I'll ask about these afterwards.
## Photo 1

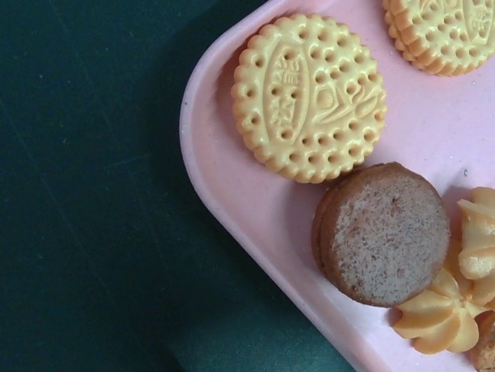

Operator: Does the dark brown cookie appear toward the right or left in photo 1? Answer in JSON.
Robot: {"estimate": "right"}
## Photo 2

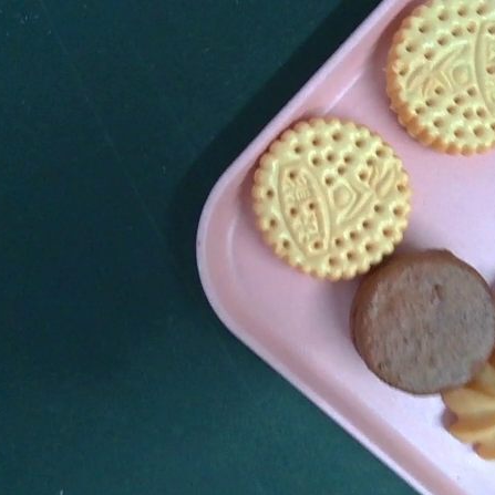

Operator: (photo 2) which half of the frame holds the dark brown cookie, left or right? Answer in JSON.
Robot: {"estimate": "right"}
